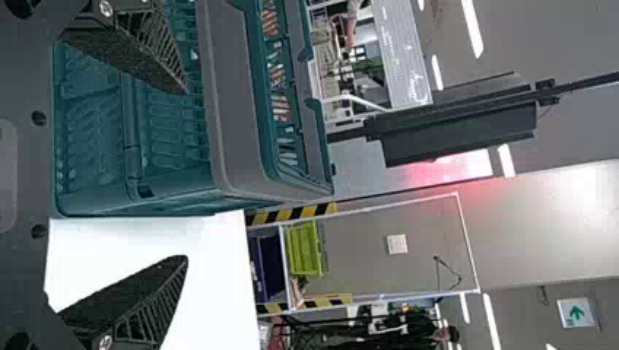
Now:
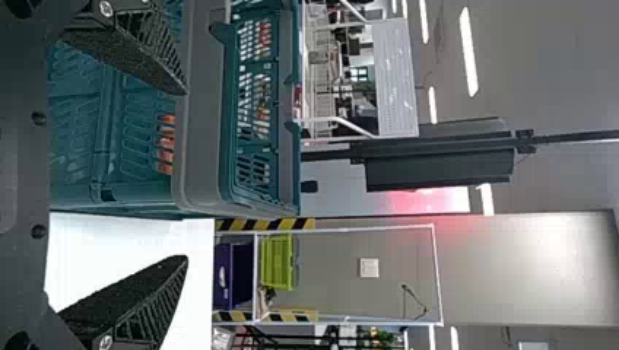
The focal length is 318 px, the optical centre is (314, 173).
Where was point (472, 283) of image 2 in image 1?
[504, 246]
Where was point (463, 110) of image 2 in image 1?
[470, 72]
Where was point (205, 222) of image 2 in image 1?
[236, 214]
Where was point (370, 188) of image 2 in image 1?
[389, 164]
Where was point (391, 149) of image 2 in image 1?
[409, 120]
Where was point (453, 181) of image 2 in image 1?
[476, 144]
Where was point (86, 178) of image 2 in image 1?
[121, 176]
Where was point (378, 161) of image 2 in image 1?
[396, 134]
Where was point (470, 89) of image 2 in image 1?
[476, 50]
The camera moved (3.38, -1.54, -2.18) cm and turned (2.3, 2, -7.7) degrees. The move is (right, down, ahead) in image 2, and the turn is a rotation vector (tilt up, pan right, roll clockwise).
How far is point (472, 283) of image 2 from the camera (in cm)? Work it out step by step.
In image 1: (504, 246)
Lens distortion: small
Corrected for the turn = (504, 246) rotated by (-2.3, -2, 7.7) degrees = (479, 282)
Shift in x = 479 - 472 = 7 px, too small to triangulate
Depth ≈ 203.8 cm
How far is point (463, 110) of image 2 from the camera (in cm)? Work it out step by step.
In image 1: (470, 72)
Lens distortion: small
Corrected for the turn = (470, 72) rotated by (-2.3, -2, 7.7) degrees = (466, 108)
Shift in x = 466 - 463 = 3 px, too small to triangulate
Depth ≈ 467.0 cm
